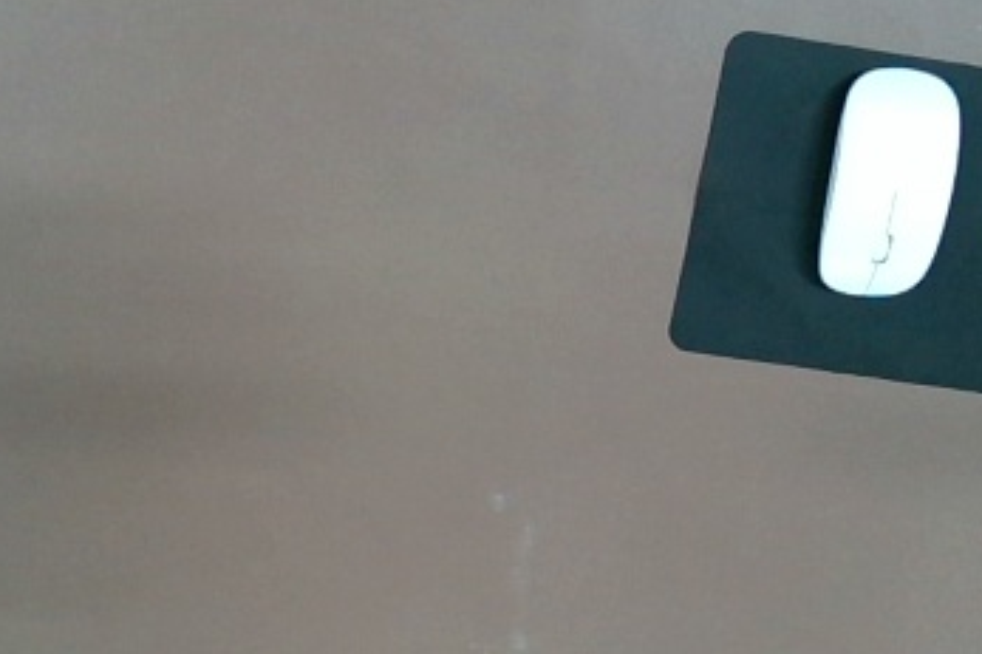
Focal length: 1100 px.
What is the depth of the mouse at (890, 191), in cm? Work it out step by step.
True span ≈ 11.1 cm
Edges: (873, 296), (911, 70)
Apparent span = sqrt((911 - 873)^2 + (296 - 70)^2) = 229 px
Depth = focal length * true span / apparent span = 1100 * 11.1 / 229 = 53.3 cm
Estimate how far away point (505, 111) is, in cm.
54.4
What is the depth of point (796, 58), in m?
0.537
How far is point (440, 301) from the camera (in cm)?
56.7
